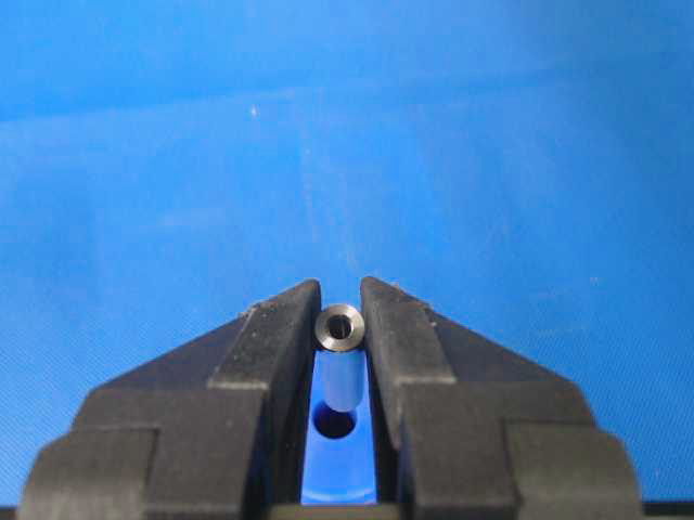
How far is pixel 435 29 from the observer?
368 millimetres

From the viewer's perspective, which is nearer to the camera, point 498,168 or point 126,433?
point 126,433

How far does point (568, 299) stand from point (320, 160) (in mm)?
125

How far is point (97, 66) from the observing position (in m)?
0.36

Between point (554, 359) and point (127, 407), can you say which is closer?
point (127, 407)

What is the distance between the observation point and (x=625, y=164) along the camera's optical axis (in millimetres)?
322

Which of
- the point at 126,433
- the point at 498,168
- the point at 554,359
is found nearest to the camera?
the point at 126,433

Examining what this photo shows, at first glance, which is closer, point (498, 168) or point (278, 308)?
point (278, 308)

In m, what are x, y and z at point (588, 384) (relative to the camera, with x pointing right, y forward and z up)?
(0.093, 0.266, -0.043)

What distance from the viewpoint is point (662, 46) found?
362 mm

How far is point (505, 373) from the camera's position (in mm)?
93

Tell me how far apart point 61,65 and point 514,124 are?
0.23 metres

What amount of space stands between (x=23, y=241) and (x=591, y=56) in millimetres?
286

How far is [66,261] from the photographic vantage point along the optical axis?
0.30 m

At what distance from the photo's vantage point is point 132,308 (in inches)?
11.25

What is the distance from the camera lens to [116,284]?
291 mm

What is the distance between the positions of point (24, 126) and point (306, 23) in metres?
0.15

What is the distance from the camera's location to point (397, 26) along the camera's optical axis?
0.37 meters

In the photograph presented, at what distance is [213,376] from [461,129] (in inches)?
10.43

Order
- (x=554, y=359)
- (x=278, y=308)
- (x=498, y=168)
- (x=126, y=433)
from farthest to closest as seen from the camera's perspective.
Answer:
(x=498, y=168) → (x=554, y=359) → (x=278, y=308) → (x=126, y=433)

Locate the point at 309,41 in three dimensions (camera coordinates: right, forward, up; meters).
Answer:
(-0.017, 0.364, 0.118)

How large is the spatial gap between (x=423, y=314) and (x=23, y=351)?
21.0 centimetres

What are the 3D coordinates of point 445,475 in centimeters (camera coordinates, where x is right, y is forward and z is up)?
(1.1, 7.3, -2.1)
